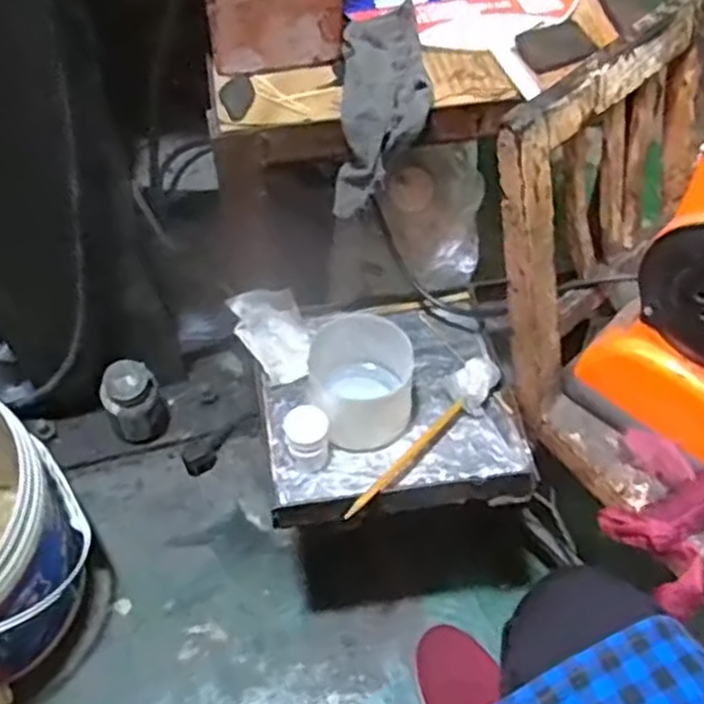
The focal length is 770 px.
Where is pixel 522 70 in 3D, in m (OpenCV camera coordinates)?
(0.141, -0.233, 0.646)

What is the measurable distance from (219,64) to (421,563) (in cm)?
58.4

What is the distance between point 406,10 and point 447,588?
618 millimetres

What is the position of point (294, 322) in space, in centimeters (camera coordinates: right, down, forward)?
(-5.7, -2.9, 76.9)

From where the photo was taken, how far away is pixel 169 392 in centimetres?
102.9

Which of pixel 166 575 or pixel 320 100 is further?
pixel 166 575

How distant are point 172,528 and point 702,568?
588 mm

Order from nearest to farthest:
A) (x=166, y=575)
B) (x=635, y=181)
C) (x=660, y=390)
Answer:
(x=660, y=390)
(x=635, y=181)
(x=166, y=575)

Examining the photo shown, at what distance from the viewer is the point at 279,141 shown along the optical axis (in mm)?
613

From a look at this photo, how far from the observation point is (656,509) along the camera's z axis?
635 millimetres

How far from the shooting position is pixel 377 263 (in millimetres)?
841

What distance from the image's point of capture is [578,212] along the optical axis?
2.094 feet

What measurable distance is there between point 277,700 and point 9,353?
496mm

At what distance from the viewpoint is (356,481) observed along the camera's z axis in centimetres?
66.1

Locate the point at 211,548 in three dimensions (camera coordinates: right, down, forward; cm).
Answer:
(-16.6, 23.1, 90.8)

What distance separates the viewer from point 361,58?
24.56 inches

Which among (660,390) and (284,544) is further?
(284,544)

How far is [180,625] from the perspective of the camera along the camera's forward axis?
865 mm

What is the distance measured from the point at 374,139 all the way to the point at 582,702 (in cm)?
42.1

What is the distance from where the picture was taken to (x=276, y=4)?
0.612 meters

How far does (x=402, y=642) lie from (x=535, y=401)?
0.346m

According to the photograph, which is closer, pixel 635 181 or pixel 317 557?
pixel 635 181

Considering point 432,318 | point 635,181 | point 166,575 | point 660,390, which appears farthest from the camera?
point 166,575
